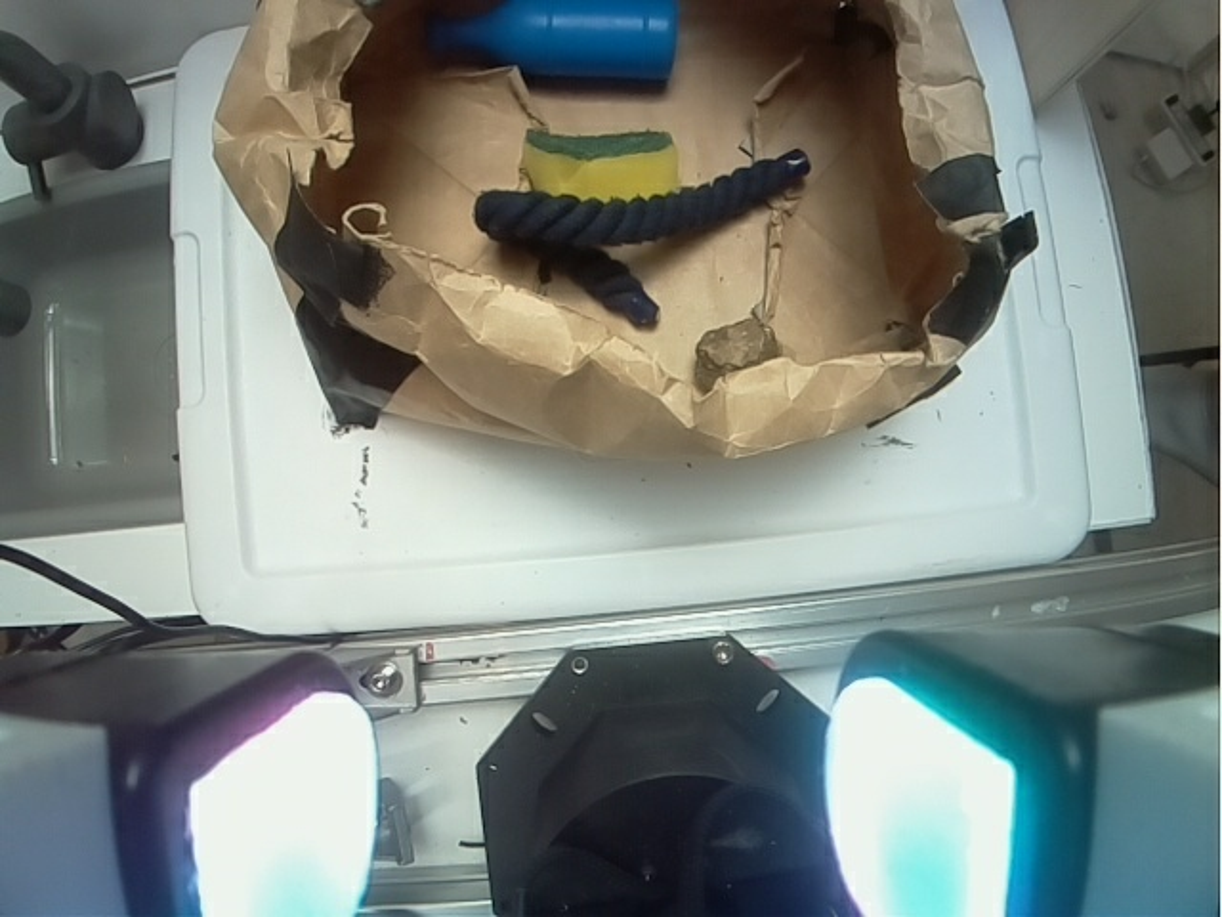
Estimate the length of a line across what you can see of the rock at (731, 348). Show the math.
Real size ≈ 3.5 cm
Endpoints: (696, 366), (772, 330)
Size in pixels = √((772 − 696)² + (366 − 330)²) = 84 px
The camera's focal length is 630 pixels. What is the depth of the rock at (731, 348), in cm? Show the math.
Depth = focal length × real size / size in pixels = 630 × 3.5 / 84 = 26.2 cm
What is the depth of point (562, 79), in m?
0.290
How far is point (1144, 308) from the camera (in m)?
0.288
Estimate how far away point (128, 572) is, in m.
0.297
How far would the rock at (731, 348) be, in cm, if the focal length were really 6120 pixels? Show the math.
Depth = focal length × real size / size in pixels = 6120 × 3.5 / 84 = 255.0 cm
